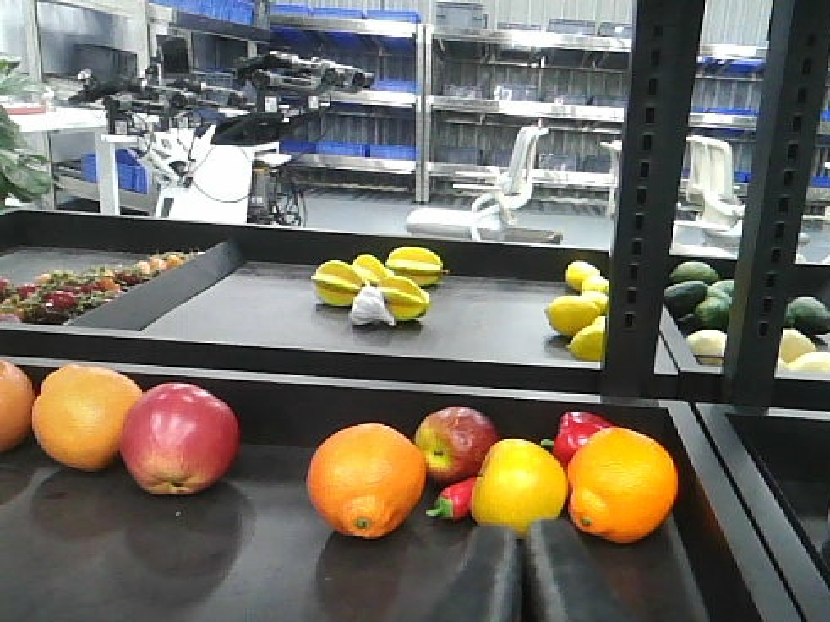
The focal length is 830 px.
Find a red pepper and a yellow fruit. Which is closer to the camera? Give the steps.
Red pepper: at (582, 431), depth ≈ 76.9 cm
Yellow fruit: at (519, 482), depth ≈ 66.7 cm
Depths: 66.7 < 76.9
Closer: yellow fruit
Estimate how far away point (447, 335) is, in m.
1.24
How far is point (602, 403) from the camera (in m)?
0.84
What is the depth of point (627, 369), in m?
0.85
